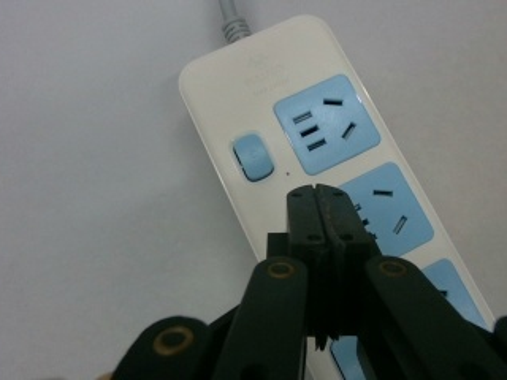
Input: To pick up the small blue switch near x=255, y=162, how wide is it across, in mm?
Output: 12 millimeters
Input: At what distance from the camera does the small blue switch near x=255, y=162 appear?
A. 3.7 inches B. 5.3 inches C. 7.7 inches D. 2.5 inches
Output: B. 5.3 inches
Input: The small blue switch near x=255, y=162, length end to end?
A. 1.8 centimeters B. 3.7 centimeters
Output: A. 1.8 centimeters
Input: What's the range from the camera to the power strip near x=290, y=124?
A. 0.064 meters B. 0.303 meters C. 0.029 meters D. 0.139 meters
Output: D. 0.139 meters
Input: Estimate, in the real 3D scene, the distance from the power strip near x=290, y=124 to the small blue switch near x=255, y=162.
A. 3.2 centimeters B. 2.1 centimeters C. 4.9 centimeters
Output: B. 2.1 centimeters
